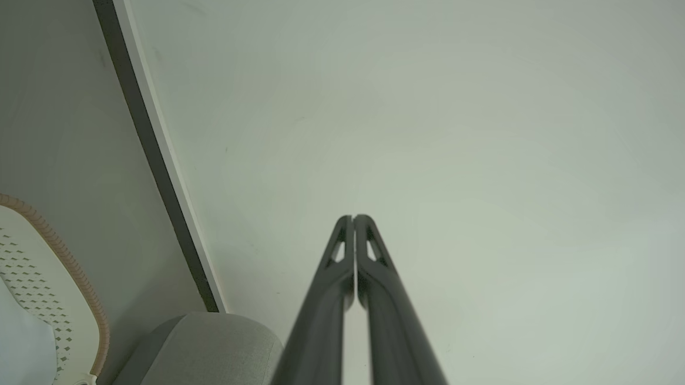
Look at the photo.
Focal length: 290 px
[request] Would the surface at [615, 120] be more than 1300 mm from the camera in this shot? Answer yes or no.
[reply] no
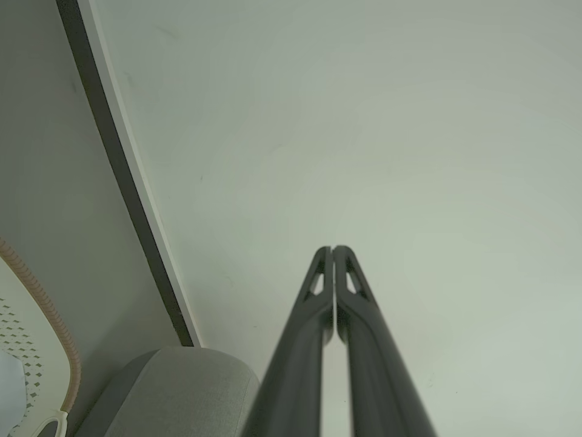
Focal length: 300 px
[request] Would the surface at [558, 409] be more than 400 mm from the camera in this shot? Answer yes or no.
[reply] yes
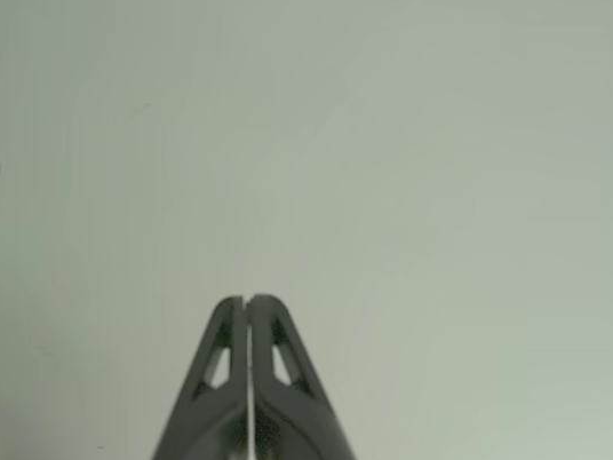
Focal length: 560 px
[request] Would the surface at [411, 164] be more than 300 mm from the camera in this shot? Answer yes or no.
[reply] yes
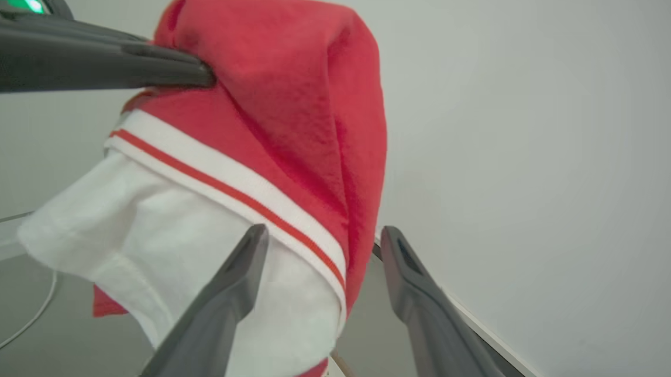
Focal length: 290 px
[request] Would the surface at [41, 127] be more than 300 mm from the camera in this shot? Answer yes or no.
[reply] yes
